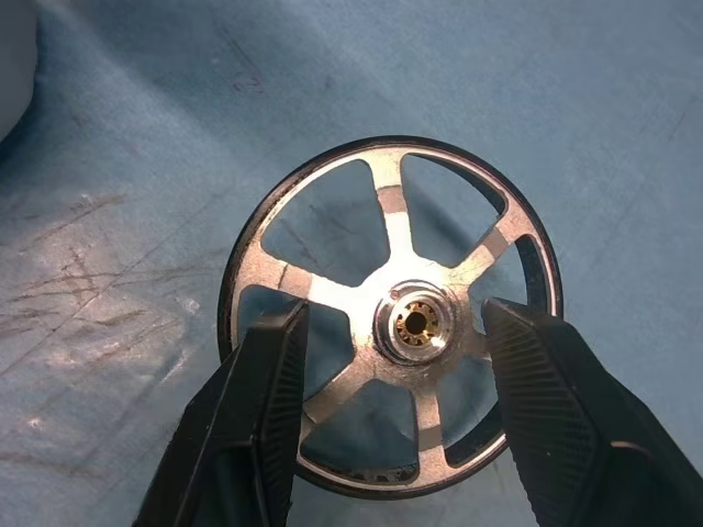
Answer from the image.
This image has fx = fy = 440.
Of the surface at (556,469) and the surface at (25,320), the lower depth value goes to the surface at (556,469).
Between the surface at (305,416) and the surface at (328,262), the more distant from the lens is the surface at (328,262).
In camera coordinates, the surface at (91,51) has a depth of 13 centimetres.
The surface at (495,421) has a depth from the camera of 11 centimetres.
